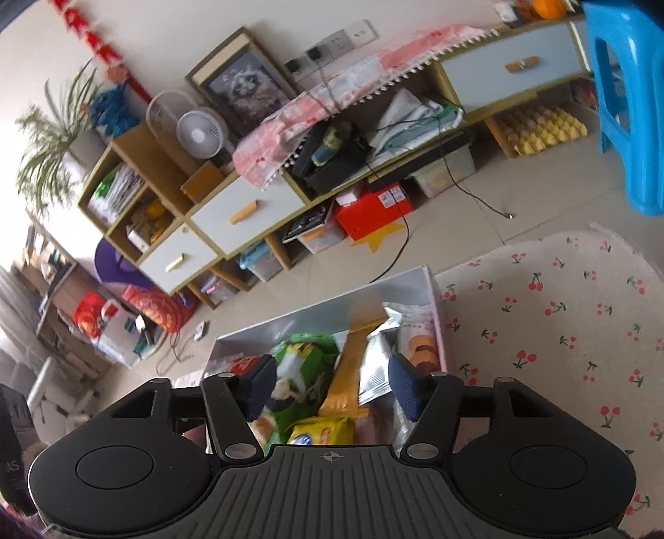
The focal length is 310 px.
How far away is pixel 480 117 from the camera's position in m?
0.69

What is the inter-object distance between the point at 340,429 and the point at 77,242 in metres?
1.95

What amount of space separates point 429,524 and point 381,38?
1.14 meters

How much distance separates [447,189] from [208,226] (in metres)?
0.80

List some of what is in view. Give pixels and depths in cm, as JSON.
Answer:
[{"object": "silver packet", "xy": [375, 365], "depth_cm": 20.2}, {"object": "yellow packet", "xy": [345, 385], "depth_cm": 22.1}]

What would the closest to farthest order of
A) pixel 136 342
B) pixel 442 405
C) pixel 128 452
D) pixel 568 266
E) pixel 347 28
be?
pixel 128 452, pixel 442 405, pixel 568 266, pixel 347 28, pixel 136 342

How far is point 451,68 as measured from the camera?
0.61 metres

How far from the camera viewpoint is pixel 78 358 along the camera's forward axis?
1.78m

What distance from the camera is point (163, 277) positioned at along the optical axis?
115.0 centimetres

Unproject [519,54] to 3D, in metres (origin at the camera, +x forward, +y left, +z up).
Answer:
(0.542, -0.502, 0.626)

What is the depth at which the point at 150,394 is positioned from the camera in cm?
7.3

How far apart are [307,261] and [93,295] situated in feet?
4.49

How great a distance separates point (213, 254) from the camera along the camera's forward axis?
1.07 m

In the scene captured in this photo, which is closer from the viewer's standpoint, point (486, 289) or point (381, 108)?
point (486, 289)

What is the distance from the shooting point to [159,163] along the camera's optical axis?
0.91m

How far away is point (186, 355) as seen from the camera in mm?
1206

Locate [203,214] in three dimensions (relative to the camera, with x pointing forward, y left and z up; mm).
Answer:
(948, 430, 239)

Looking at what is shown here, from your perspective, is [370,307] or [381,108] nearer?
[370,307]
